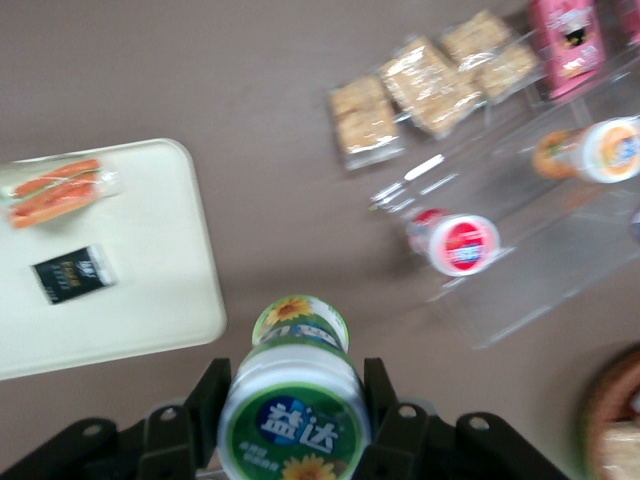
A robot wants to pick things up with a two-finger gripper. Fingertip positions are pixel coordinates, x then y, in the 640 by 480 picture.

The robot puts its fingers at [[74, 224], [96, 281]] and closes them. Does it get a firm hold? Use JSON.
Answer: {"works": false, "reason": "finger_hits_object"}

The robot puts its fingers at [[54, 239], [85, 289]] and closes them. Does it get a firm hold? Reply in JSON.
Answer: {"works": false, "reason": "finger_hits_object"}

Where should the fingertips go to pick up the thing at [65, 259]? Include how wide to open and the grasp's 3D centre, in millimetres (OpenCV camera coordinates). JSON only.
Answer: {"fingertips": [[67, 244], [93, 298]], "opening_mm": 75, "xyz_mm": [-307, 39, 481]}

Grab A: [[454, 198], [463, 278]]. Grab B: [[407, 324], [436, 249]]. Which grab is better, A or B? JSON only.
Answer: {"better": "A", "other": "finger_hits_object"}

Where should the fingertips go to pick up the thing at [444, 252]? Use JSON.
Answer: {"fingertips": [[433, 277], [467, 202]]}

